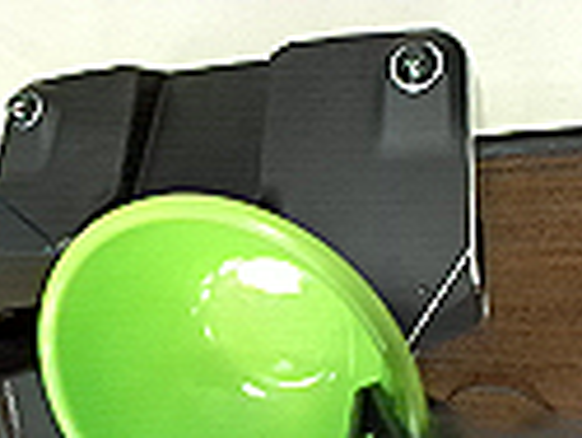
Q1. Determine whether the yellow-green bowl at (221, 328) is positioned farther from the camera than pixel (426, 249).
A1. No

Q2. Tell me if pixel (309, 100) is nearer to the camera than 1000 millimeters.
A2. Yes

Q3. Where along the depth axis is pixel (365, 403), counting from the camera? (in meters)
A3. Estimated at 0.122 meters.

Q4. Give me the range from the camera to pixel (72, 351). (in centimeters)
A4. Pixel (72, 351) sits about 15.1 centimeters away.

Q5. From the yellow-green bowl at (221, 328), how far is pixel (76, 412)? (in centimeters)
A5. About 5.4 centimeters, straight-line.

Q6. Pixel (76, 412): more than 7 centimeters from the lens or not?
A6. Yes

